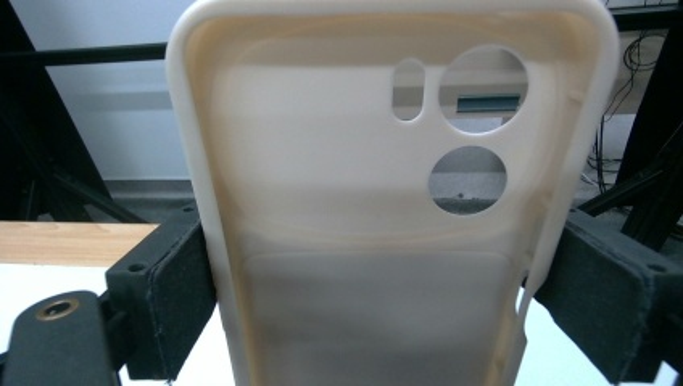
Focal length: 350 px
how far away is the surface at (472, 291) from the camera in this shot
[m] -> Around 0.082 m.
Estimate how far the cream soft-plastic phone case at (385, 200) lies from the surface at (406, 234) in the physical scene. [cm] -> Estimated: 0.9 cm.
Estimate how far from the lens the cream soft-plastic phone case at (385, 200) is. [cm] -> Somewhere near 7.4 cm.
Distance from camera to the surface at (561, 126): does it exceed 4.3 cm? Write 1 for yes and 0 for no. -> 1
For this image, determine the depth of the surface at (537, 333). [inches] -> About 11.0 in from the camera.
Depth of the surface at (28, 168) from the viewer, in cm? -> The surface at (28, 168) sits about 121.6 cm away.
